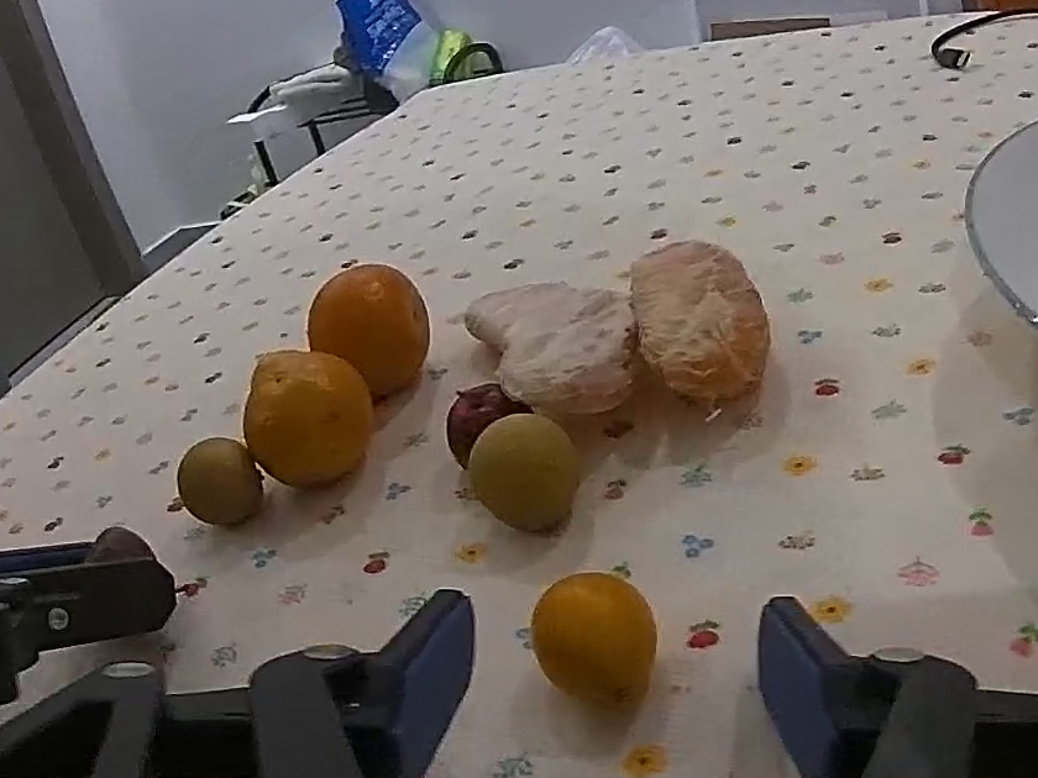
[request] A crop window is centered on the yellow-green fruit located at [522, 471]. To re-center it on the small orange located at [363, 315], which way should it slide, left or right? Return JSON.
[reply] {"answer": "left"}
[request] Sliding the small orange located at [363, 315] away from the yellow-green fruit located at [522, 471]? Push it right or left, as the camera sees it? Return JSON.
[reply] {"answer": "left"}
